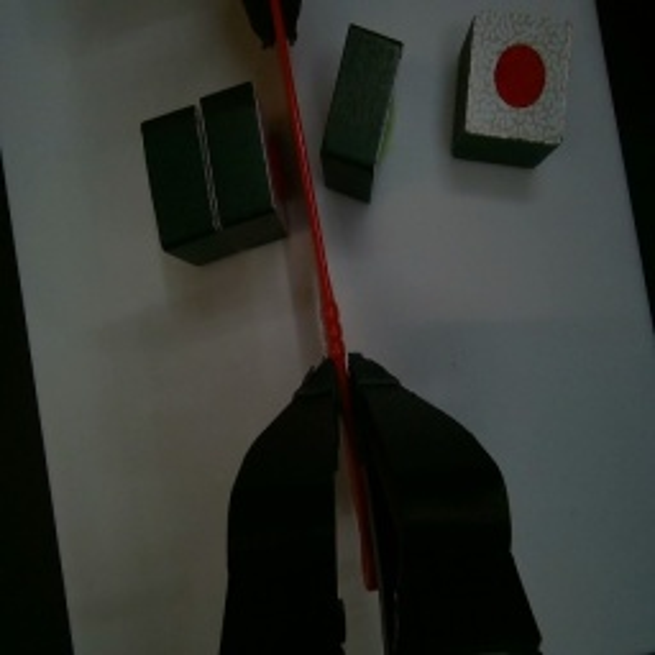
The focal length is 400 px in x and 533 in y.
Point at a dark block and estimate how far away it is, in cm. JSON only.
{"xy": [362, 95], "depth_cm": 12.2}
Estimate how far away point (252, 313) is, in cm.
15.3
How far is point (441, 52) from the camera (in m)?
0.150
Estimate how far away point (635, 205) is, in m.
0.147
